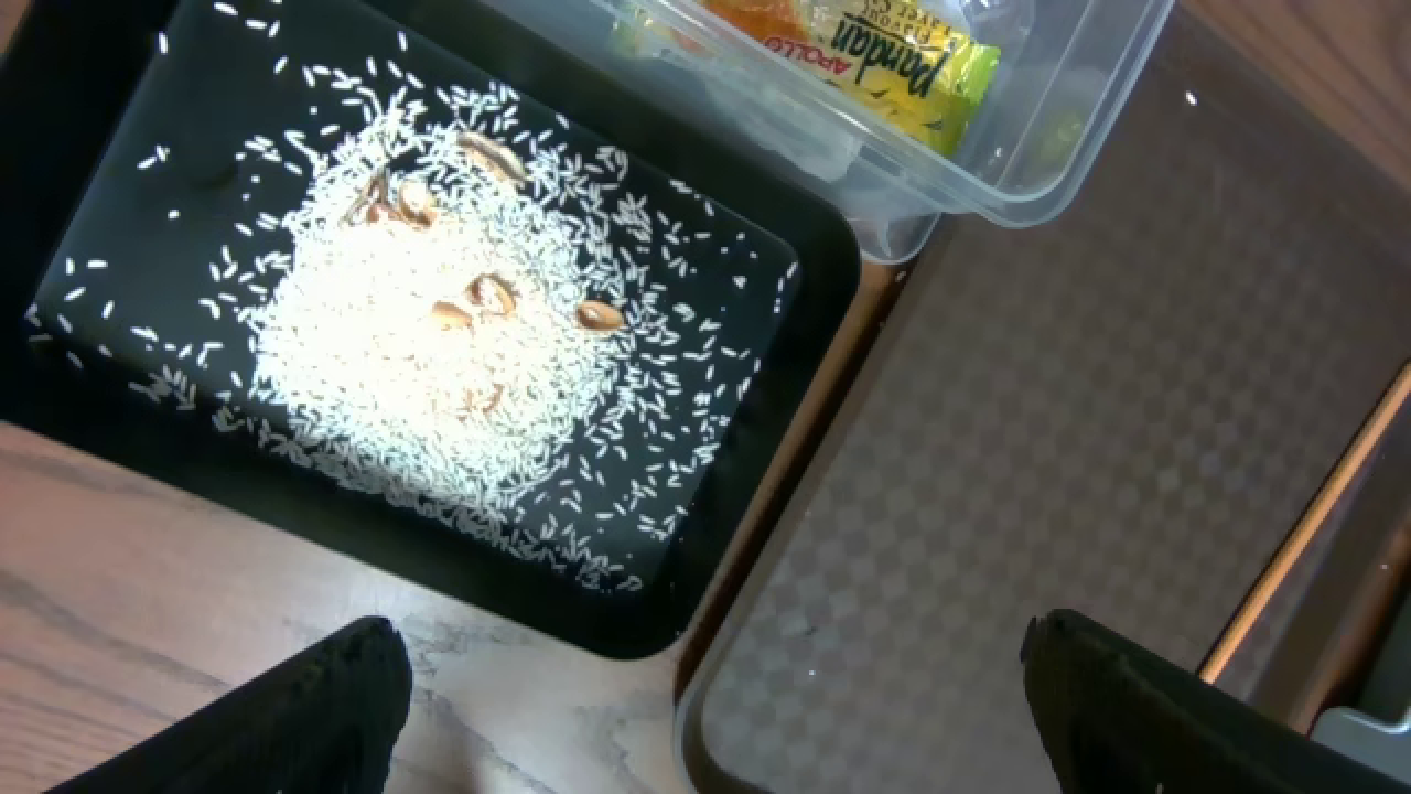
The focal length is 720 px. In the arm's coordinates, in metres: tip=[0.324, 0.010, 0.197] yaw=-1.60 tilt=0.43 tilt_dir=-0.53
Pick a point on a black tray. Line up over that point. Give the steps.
Black tray: pixel (67, 95)
Spot straight below the gripper: (599, 441)
Error right in the picture ≈ -0.175 m
Error up in the picture ≈ 0.120 m
Picture right, in the arm's axes = (cos(yaw), sin(yaw)) = (cos(-1.60), sin(-1.60)) = (-0.029, -1.000)
Picture up, in the arm's axes = (-sin(yaw), cos(yaw)) = (1.000, -0.029)
Move = error right · picture right + error up · picture up = -0.175 · (-0.029, -1.000) + 0.120 · (1.000, -0.029) = (0.125, 0.172) m
Goal = tip + move = (0.324, 0.010) + (0.125, 0.172) = (0.449, 0.182) m
Length of the move = √(0.125² + 0.172²) = 0.213 m
Lined up to begin with (within 0.02 m)? 0.213 ≥ 0.02, so no
